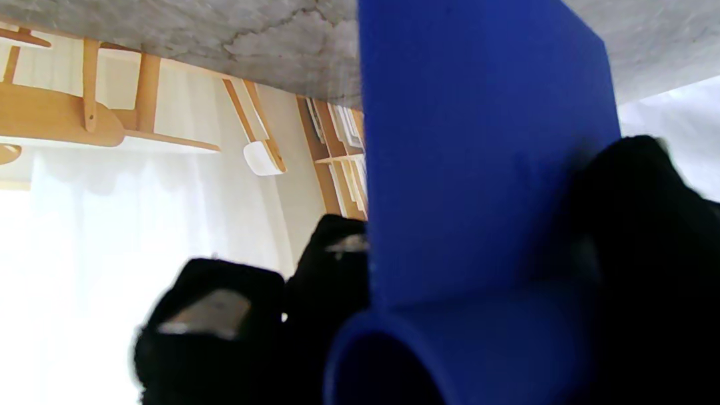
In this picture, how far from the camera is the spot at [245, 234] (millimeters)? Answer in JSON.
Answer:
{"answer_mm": 395}
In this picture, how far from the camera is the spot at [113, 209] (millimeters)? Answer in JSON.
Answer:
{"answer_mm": 327}
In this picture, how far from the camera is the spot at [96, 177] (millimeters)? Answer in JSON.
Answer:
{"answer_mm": 330}
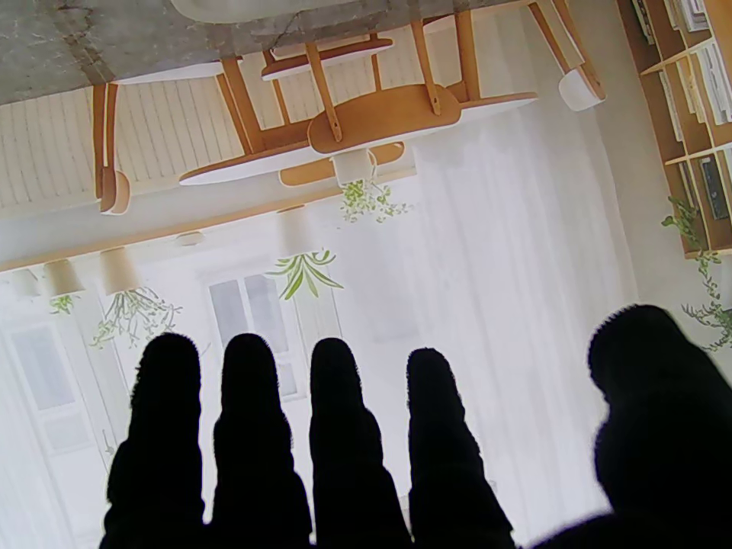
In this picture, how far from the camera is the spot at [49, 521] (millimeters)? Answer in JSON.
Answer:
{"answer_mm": 475}
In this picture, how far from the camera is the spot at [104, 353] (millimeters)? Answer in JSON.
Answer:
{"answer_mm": 475}
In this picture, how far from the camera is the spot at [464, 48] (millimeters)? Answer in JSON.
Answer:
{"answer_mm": 484}
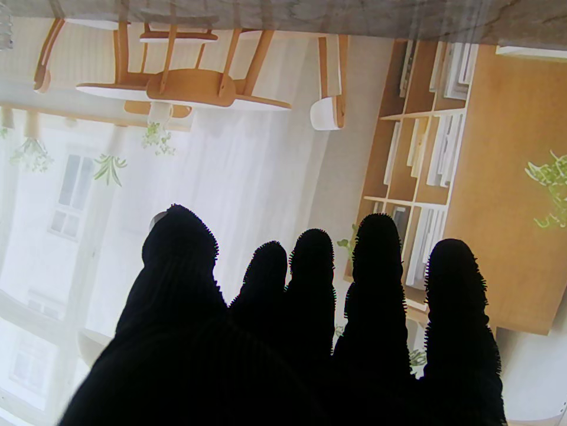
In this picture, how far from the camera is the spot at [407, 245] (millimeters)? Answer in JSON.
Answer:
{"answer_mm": 416}
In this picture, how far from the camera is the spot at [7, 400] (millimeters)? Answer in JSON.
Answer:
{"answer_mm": 628}
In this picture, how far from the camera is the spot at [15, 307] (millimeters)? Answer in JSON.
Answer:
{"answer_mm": 642}
